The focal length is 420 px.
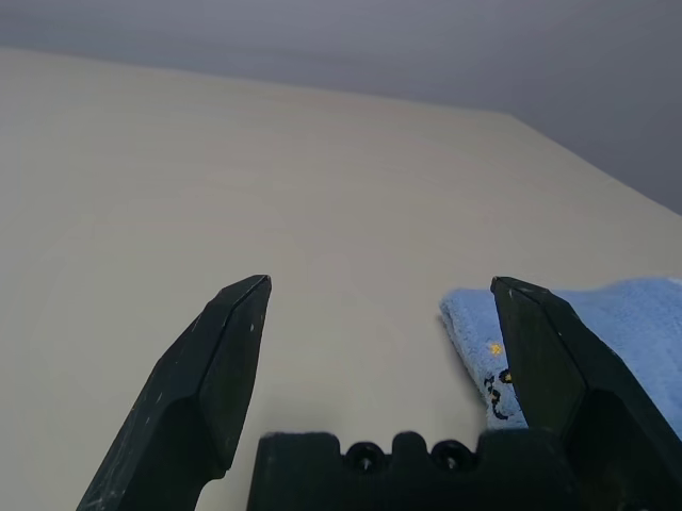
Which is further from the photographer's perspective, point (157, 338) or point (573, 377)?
point (157, 338)

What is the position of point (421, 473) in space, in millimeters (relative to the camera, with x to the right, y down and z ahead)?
(12, 30, 58)

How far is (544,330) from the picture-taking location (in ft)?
0.311

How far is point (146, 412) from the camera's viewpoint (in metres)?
0.073

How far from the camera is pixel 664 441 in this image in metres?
0.068

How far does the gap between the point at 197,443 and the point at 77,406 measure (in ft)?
0.414

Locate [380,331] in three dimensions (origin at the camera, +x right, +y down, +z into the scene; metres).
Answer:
(0.026, 0.046, 0.247)

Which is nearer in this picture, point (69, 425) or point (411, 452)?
point (411, 452)

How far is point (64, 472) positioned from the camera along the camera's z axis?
0.147 metres

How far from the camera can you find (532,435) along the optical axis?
0.208 ft

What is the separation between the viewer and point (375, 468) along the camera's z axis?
0.062 meters

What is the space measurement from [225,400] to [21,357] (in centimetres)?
16.2

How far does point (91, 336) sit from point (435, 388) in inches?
6.93

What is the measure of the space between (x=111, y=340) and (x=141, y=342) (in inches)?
0.57

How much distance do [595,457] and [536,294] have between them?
3.7 cm

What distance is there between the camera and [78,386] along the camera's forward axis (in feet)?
0.599

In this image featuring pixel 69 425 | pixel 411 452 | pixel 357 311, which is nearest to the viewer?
pixel 411 452

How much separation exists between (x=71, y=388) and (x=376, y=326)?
0.156 meters

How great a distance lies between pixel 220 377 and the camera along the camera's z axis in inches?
3.40

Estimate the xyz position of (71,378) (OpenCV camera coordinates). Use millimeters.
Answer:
(-119, 56, 186)

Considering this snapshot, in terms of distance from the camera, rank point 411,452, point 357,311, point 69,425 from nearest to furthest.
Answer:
point 411,452 < point 69,425 < point 357,311

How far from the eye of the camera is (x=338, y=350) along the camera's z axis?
0.745 feet

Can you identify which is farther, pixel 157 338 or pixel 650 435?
pixel 157 338
